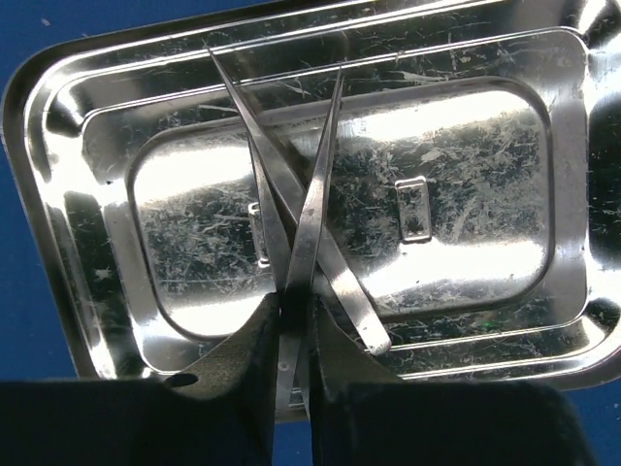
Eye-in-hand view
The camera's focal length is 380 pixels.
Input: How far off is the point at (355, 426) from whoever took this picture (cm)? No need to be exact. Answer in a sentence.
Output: The point at (355, 426) is at a depth of 3 centimetres.
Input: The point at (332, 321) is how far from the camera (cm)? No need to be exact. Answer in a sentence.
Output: In camera coordinates, the point at (332, 321) has a depth of 11 centimetres.
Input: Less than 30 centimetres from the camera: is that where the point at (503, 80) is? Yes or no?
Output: Yes.
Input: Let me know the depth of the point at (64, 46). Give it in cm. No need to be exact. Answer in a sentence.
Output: The camera sees the point at (64, 46) at a depth of 14 centimetres.
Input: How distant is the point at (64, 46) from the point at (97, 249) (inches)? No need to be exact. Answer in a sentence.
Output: From the point at (97, 249) to the point at (64, 46) it is 3 inches.
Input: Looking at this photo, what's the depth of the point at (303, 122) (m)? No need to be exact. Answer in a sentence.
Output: The point at (303, 122) has a depth from the camera of 0.15 metres.
